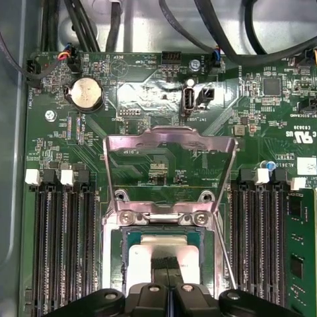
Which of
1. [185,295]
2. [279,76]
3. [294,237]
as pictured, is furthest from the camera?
[279,76]

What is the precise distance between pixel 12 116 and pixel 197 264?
5.68 inches

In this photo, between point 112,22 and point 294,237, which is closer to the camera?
point 294,237

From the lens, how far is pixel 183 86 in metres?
0.172

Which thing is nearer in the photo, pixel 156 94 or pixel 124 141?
pixel 124 141

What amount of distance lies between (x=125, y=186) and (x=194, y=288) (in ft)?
0.260

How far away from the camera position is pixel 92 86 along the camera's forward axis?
167mm

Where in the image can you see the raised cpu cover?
(168, 136)

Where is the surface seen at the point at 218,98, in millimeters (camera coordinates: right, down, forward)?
(40, -40, 176)

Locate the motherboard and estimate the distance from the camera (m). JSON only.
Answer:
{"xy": [138, 86], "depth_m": 0.174}

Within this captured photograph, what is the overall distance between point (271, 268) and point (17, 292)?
0.161 meters

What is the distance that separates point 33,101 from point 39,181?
2.20 inches

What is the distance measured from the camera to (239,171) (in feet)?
0.512

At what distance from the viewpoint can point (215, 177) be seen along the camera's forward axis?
171mm

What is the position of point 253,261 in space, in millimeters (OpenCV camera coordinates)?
(60, 65, 165)

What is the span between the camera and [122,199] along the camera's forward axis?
16.6 cm

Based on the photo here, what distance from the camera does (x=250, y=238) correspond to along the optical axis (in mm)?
166

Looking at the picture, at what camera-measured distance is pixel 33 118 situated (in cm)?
16.9

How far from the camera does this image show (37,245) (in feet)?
0.529
